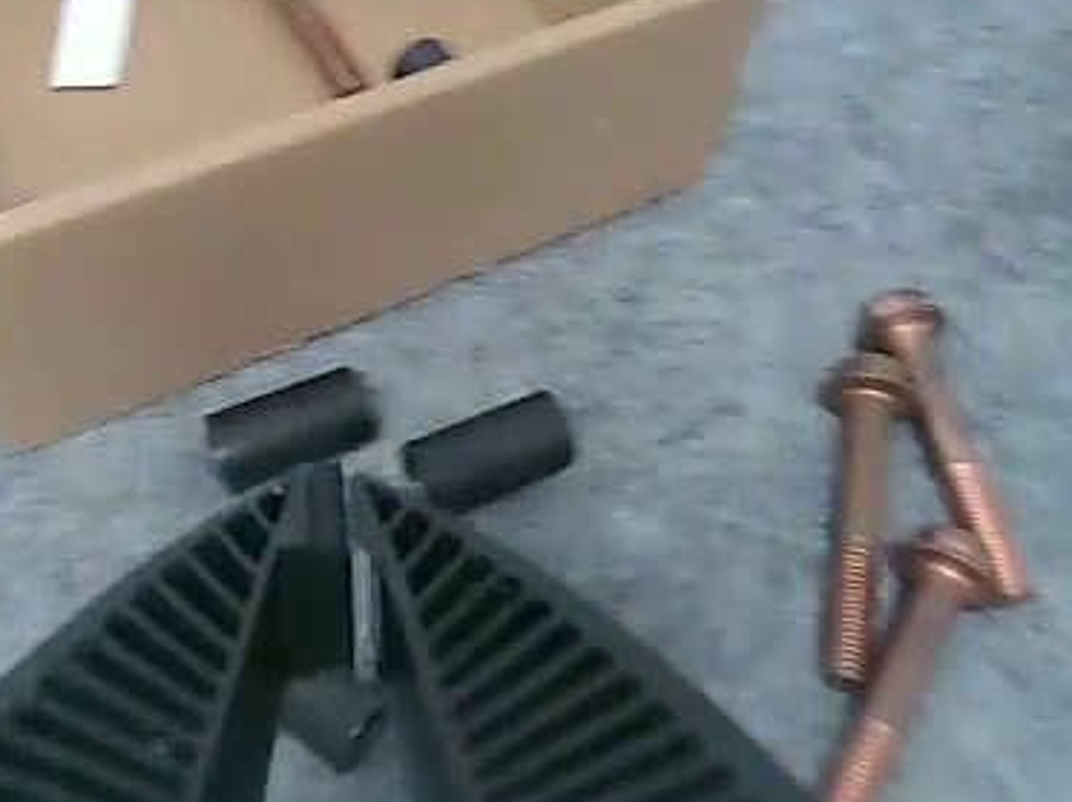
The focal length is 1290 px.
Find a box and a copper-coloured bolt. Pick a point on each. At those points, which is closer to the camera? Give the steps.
Box: at (136, 237), depth ≈ 25.4 cm
Copper-coloured bolt: at (903, 320), depth ≈ 30.1 cm
Comparison: 25.4 < 30.1
Closer to the camera: box
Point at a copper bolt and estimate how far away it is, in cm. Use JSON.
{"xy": [941, 564], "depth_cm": 26.2}
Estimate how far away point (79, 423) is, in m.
0.287
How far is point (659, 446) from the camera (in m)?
0.291
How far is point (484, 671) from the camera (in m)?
0.100
